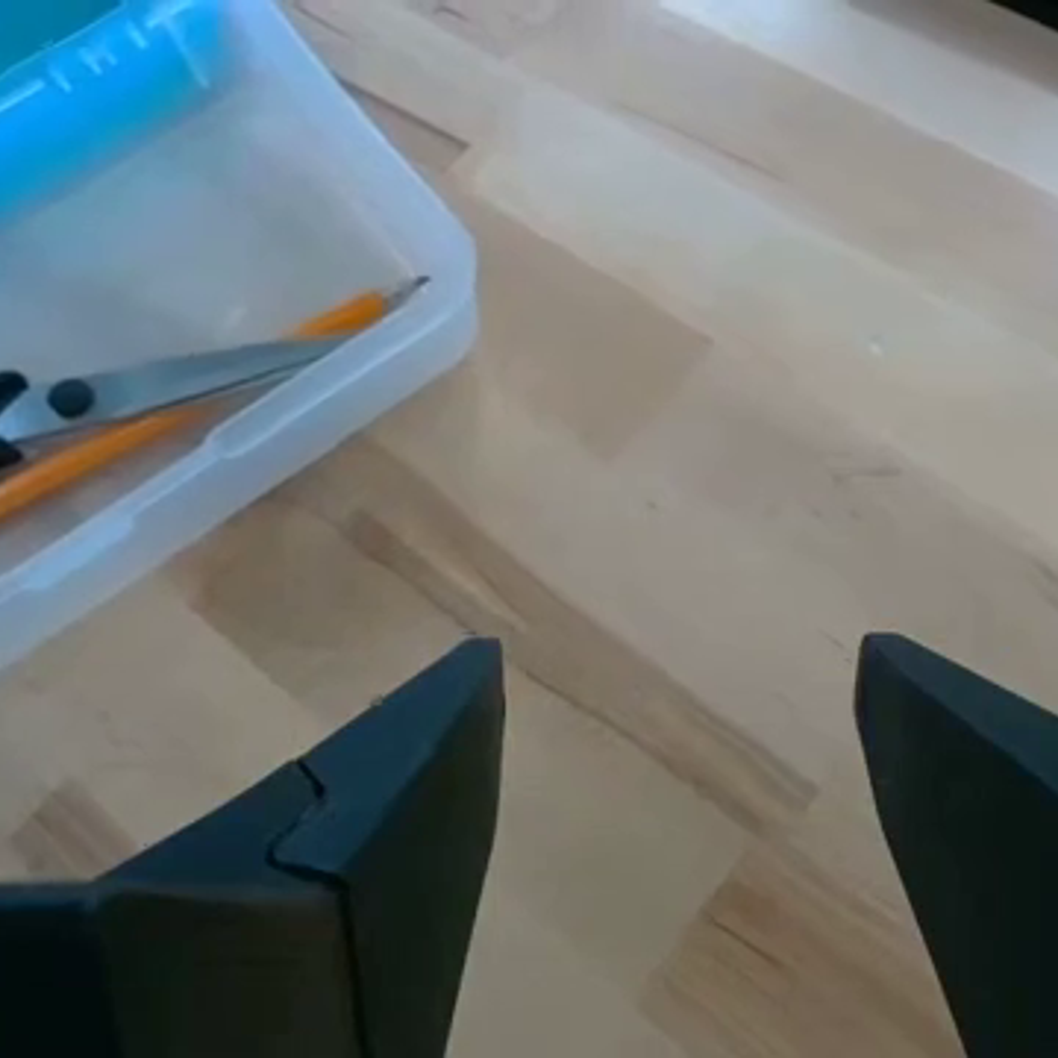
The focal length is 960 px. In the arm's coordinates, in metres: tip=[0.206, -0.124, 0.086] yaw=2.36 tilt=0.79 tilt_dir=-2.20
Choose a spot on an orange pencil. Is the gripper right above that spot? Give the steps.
Orange pencil: pixel (148, 436)
Going straight down, the gripper lands at: (730, 808)
Offset right in the picture ≈ -0.142 m
Offset up in the picture ≈ 0.091 m
Picture right, in the arm's axes = (cos(yaw), sin(yaw)) = (cos(2.36), sin(2.36)) = (-0.710, 0.704)
Picture up, in the arm's axes = (-sin(yaw), cos(yaw)) = (-0.704, -0.710)
Move = offset right × picture right + offset up × picture up = -0.142 × (-0.710, 0.704) + 0.091 × (-0.704, -0.710) = (0.037, -0.165) m
New position = tip + move = (0.206, -0.124) + (0.037, -0.165) = (0.243, -0.289) m
Distance to move = √(0.037² + (-0.165)²) = 0.169 m
Lined up (within 0.02 m)? 0.169 ≥ 0.02, so no
